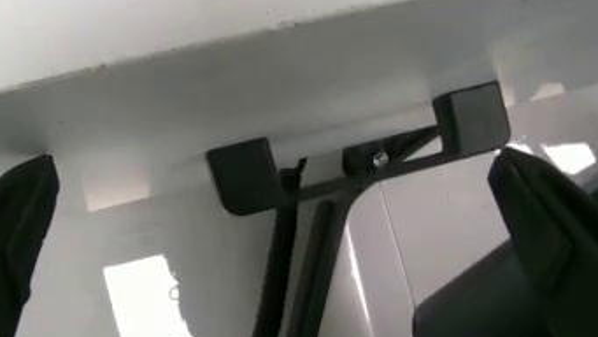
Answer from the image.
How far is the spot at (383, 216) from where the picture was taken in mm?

Somewhere near 400 millimetres.

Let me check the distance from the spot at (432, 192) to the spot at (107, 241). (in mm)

Approximately 333 millimetres.

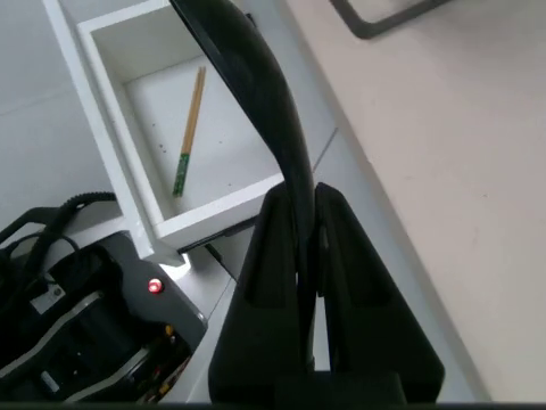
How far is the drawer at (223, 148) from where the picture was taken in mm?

Somewhere near 624 millimetres.

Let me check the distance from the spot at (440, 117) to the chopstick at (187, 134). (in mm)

Approximately 492 millimetres.

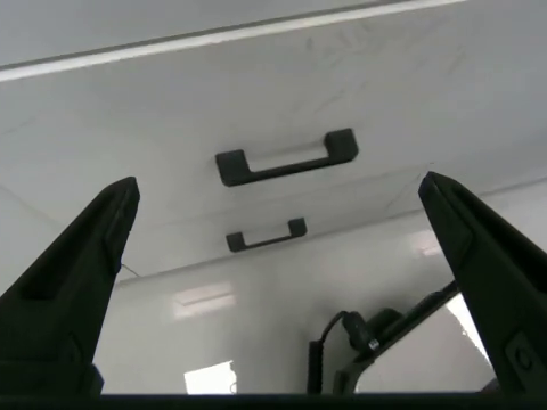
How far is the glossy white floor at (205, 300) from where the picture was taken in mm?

Somewhere near 620 millimetres.

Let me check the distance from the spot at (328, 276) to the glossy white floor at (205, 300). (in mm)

Approximately 216 millimetres.

